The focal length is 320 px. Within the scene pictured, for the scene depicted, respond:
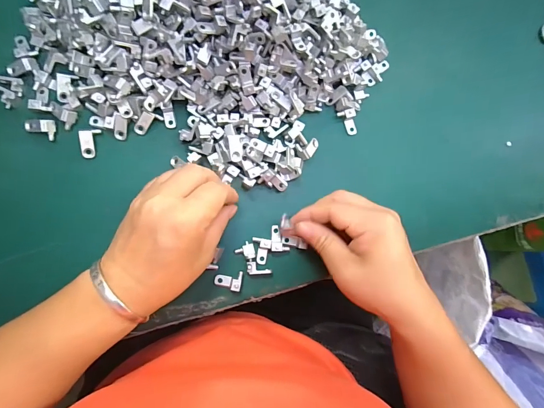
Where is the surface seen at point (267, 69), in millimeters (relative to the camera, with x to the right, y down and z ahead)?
(-4, -116, 278)

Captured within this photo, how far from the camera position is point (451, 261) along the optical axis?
47.6cm

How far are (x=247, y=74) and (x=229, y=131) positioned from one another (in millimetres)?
51

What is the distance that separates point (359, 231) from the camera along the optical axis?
0.235 meters

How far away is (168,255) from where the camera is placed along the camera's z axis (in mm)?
212

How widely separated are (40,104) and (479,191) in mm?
425

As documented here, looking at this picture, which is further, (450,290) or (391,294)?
(450,290)

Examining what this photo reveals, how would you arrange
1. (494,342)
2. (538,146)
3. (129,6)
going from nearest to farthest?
(129,6), (538,146), (494,342)

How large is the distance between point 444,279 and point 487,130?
0.249 m

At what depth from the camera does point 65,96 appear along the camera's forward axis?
0.279 metres

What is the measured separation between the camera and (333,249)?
0.825 ft

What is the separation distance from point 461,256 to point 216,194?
0.377 metres

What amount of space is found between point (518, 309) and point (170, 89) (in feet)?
2.521

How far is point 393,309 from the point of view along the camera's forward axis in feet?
0.764

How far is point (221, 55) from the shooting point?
0.917 feet

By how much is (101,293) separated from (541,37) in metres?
0.493

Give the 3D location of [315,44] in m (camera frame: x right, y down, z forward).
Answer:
(0.039, -0.145, 0.294)

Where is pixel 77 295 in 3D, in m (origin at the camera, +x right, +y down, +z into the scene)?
(-0.130, 0.061, 0.216)

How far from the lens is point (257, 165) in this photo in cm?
29.4

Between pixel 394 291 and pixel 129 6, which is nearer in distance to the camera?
pixel 394 291

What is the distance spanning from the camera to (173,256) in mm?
214

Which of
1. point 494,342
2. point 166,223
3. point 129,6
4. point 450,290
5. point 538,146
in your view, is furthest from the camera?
point 494,342

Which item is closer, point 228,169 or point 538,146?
point 228,169
